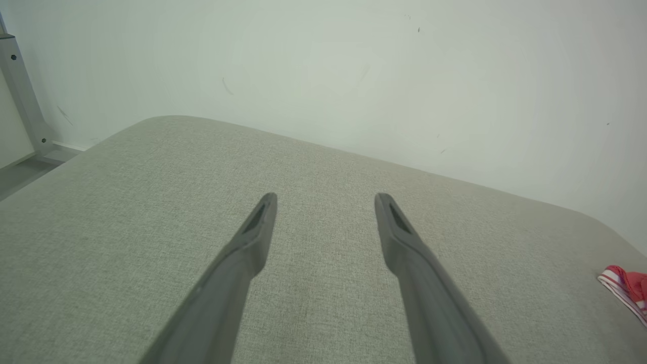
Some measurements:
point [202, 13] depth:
51.5cm
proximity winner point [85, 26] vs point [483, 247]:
point [483, 247]
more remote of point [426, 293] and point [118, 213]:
point [118, 213]
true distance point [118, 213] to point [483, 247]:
42.0cm
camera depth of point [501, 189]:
69.3cm
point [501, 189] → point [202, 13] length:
87.9cm
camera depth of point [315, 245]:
25.3cm
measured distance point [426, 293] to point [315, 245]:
19.7cm
